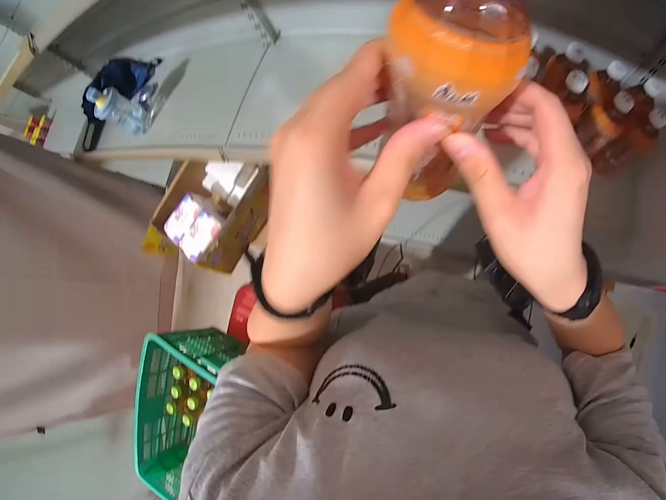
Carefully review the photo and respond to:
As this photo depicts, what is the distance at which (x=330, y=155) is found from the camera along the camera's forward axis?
0.12 meters

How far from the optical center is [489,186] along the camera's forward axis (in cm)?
14.0

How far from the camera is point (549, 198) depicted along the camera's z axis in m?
0.12

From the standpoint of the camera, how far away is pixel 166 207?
83.0cm

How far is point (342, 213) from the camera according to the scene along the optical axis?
136 millimetres

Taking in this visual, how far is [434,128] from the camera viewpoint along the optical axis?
134mm

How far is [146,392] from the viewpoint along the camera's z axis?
0.72 m

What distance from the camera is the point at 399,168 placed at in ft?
0.46

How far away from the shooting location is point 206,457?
0.16 m
